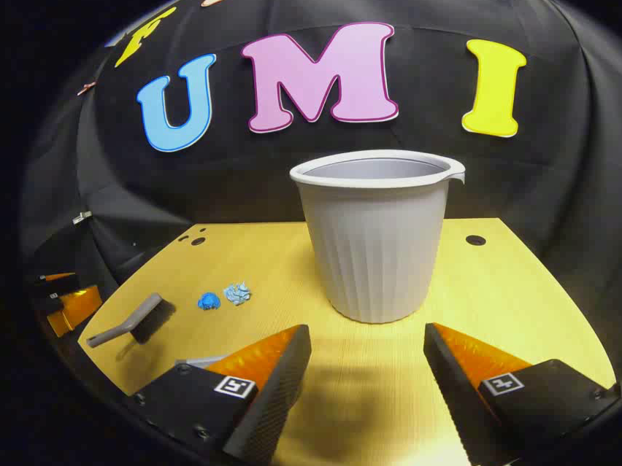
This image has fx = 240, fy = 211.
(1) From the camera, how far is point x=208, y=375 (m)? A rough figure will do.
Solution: around 0.08m
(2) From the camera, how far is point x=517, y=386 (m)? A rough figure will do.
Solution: around 0.04m
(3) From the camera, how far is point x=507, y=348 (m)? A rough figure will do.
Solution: around 0.24m
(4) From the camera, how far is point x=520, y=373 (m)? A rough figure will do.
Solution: around 0.05m
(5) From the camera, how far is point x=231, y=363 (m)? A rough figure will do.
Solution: around 0.10m
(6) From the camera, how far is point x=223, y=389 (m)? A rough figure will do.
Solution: around 0.07m
